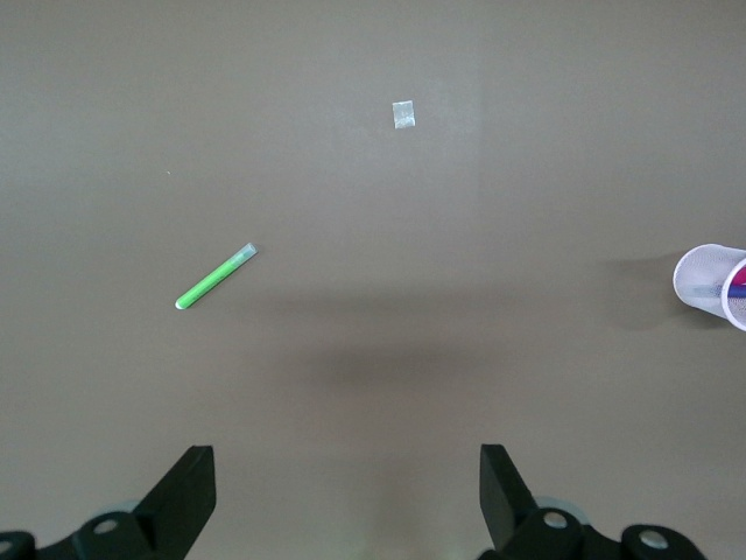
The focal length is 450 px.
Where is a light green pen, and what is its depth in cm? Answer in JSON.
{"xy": [229, 267], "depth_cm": 58.2}
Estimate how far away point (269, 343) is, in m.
0.609
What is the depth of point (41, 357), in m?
0.631
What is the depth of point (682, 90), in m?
0.519
